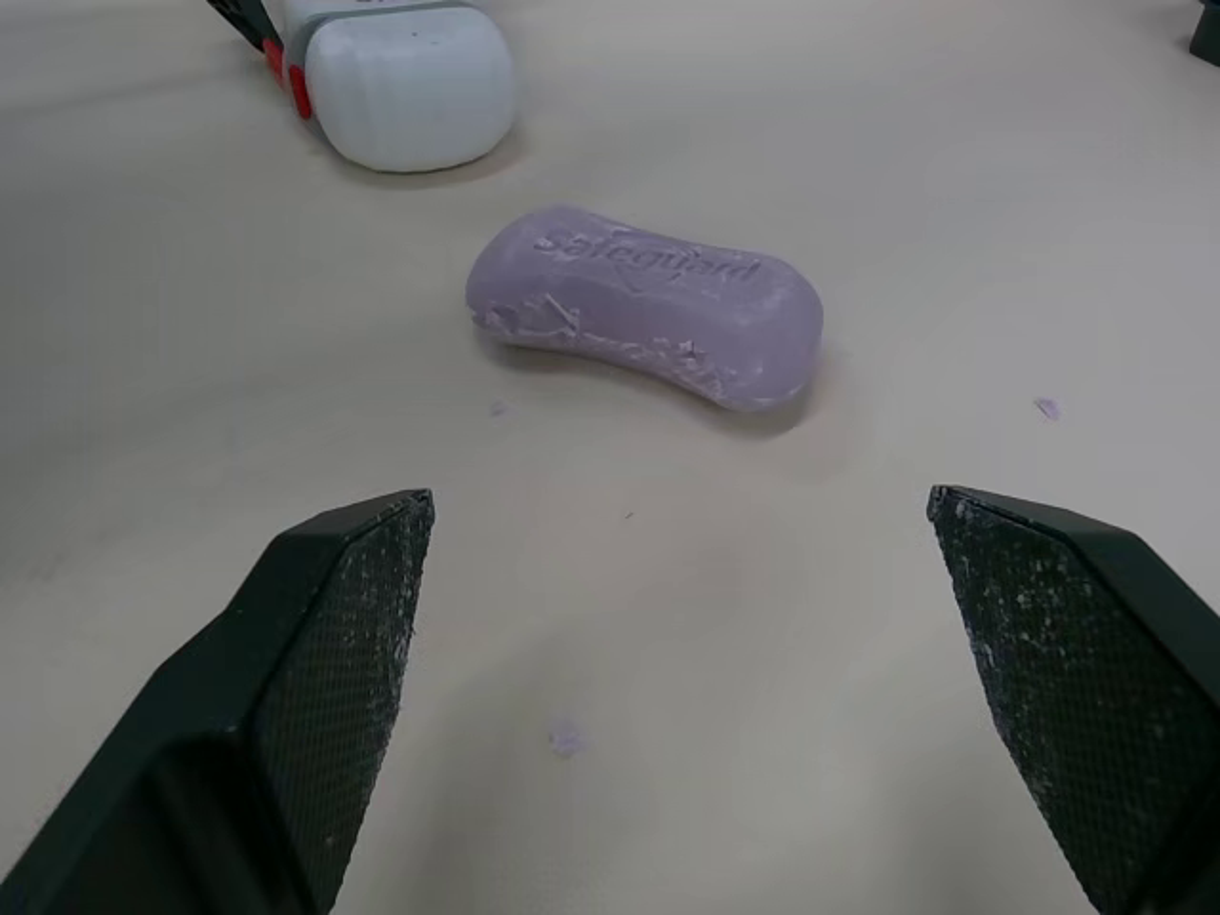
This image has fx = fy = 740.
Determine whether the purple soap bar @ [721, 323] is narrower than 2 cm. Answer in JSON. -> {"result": false}
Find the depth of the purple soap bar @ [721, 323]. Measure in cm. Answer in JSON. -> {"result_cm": 16.0}
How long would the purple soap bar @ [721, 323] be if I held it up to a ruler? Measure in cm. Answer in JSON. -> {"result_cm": 8.3}
